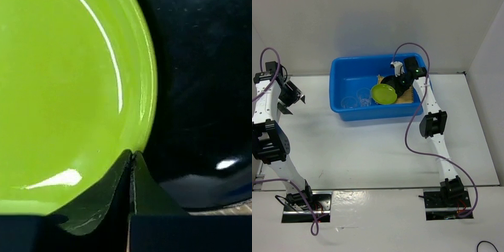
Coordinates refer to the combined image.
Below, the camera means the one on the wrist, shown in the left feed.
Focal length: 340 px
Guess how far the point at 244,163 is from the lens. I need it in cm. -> About 16.1 cm.
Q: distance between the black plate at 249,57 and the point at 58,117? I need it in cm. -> approx 9.4 cm
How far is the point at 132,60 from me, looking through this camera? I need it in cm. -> It's roughly 14.8 cm from the lens.
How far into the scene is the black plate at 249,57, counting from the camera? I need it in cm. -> About 15.0 cm.
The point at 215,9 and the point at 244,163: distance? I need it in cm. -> My estimate is 7.5 cm.
